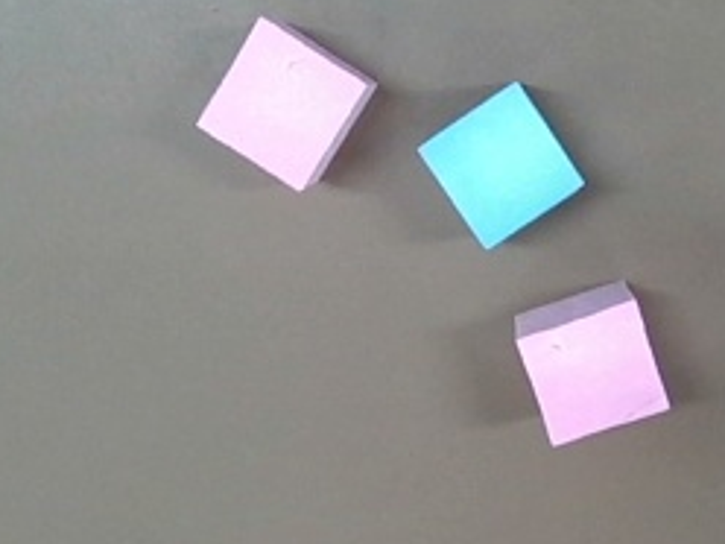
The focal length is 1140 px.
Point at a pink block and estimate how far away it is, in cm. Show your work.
Pixel: (583, 343)
Edge pixels: (532, 382), (646, 344)
Span in the image = √((646 − 532)² + (382 − 344)²) = 120 px
Physical span ≈ 6.0 cm
Distance from the camera = focal length × physical span / span in the image = 1140 × 6.0 / 120 = 57.0 cm
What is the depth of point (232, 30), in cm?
59.8
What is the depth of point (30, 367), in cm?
62.8
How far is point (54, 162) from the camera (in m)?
0.608
